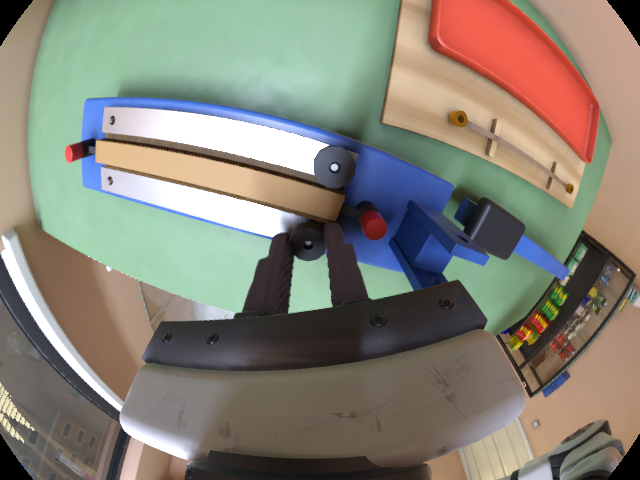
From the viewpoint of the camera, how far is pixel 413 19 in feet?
0.375

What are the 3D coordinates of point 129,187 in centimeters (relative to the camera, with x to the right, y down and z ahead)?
(-15.5, -4.3, 13.4)

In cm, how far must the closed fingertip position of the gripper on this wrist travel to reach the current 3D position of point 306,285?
11.8

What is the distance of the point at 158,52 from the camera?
0.121m

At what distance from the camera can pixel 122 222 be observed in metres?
0.206

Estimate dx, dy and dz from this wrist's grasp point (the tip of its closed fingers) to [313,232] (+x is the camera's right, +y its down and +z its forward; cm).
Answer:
(0.4, -0.5, -1.2)

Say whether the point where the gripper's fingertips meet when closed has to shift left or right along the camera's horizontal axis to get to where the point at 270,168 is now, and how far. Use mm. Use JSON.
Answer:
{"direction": "left", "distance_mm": 25}

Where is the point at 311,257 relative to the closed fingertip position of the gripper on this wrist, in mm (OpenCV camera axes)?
(2, 11, -3)

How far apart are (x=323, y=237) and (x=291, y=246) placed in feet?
0.071

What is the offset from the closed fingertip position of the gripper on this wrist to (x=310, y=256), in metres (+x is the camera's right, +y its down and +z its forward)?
(0.001, 0.011, -0.003)

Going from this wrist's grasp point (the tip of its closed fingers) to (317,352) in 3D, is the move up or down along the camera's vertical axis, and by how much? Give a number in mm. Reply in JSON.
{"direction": "down", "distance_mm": 28}

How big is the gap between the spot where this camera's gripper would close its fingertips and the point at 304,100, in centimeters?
11.7

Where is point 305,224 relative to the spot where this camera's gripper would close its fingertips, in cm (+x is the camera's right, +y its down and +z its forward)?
(-0.2, -1.0, -0.8)

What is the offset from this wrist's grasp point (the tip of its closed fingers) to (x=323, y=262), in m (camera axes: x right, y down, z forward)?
(0.011, 0.024, 0.090)

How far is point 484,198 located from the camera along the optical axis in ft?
0.488

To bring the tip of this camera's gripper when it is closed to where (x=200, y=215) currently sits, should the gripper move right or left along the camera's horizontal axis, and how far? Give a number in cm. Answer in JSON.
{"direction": "left", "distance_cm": 8.1}

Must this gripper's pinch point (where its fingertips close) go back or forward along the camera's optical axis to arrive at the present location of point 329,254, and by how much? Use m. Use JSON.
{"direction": "back", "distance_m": 0.038}

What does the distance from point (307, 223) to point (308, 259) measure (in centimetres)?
2.4

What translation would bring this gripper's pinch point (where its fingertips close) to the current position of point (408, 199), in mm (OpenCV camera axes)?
(73, -31, 4)

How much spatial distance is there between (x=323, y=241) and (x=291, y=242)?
0.81 inches
